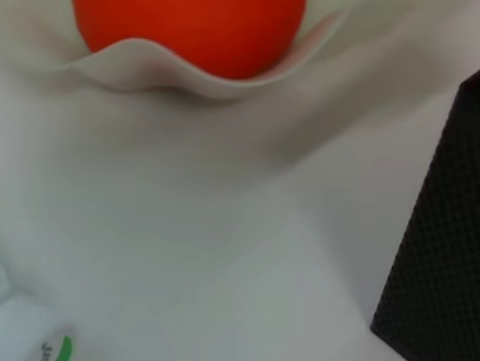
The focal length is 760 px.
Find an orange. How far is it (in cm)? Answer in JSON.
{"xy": [232, 23], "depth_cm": 26.9}
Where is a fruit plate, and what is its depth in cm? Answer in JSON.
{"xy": [34, 25], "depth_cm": 31.1}
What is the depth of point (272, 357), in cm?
24.9
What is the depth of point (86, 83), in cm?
31.7
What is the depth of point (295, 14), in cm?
28.7
